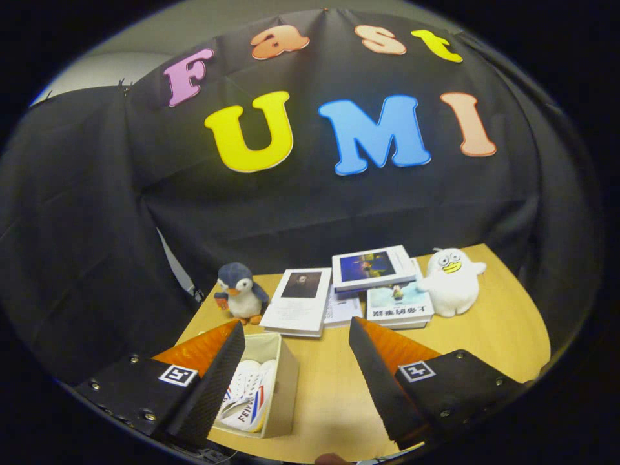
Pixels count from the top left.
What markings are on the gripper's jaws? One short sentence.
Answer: Each jaw has a square black-and-white marker on it.
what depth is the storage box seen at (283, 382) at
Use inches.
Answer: 11.9 inches
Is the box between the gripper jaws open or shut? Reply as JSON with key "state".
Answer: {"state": "open"}
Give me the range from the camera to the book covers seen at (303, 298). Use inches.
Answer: 23.1 inches
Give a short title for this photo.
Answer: Gripper facing books and plush toys
